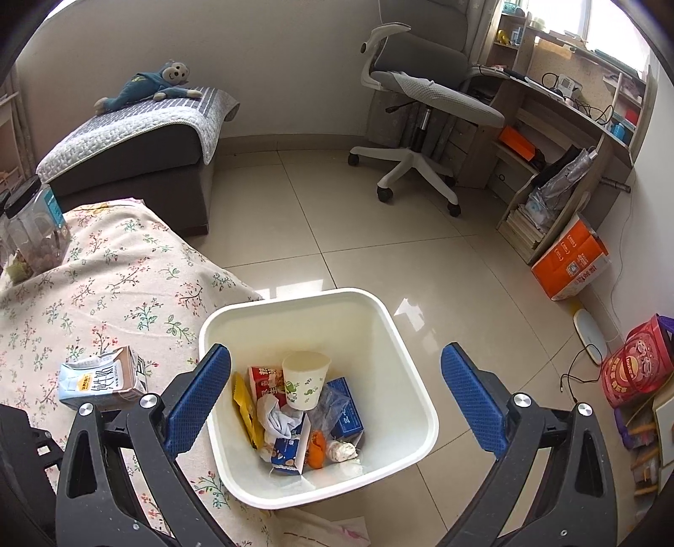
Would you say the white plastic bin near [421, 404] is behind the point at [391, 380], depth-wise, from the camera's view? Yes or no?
No.
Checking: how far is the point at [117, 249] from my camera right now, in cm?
~29.2 cm.
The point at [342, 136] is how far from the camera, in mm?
~1215 mm.
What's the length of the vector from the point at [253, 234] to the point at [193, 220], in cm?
~18.7 cm.
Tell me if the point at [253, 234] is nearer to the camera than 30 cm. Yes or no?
No.
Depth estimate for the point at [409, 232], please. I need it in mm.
~872 mm.
